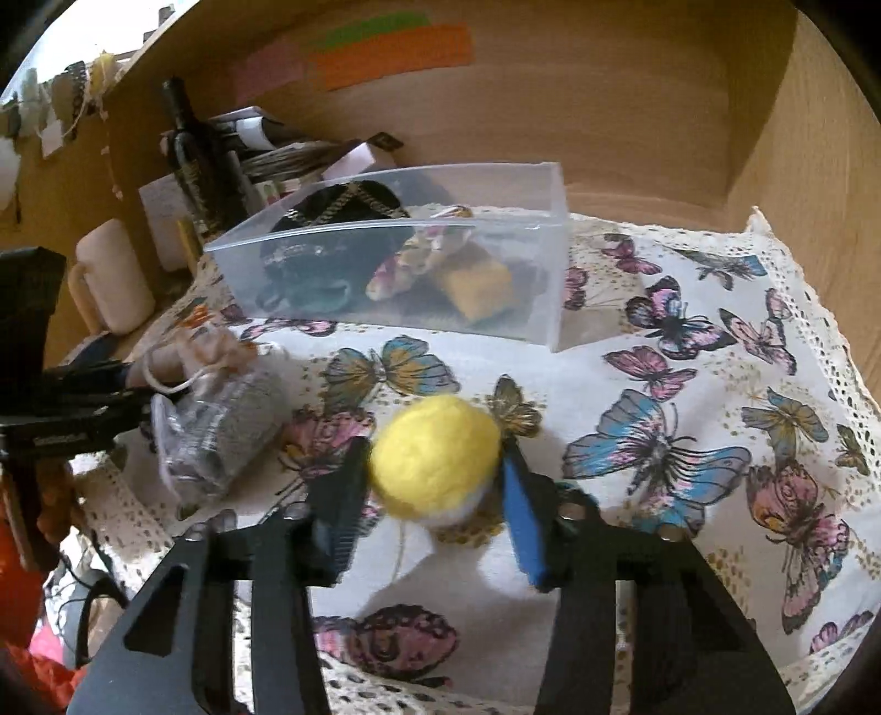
(1) Which direction should the dark bottle near x=200, y=165 be pushed, toward the camera or away from the camera, so it ends up the same distance from the lens as the yellow ball?
Solution: Toward the camera.
(2) If this photo were flipped left-to-right, on which side would the dark bottle near x=200, y=165 appear, right or left?
Solution: Right.
(3) After a horizontal flip of the picture, would the dark bottle near x=200, y=165 sit further to the left or right than the yellow ball?
Solution: Right.
(4) Rotate the picture 90 degrees anticlockwise: which edge, top or bottom, is the butterfly-print cloth near x=683, y=413 now closer to?
Solution: Top.
(5) If a point cloud filter discards everything nearer than a cutoff distance, which of the yellow ball or the dark bottle near x=200, y=165 could survive while the other is cut?
Solution: The dark bottle.
(6) If objects were handed over in order from the top of the image to the bottom, which of the yellow ball or the dark bottle near x=200, y=165 would be handed over first?
Solution: The dark bottle.
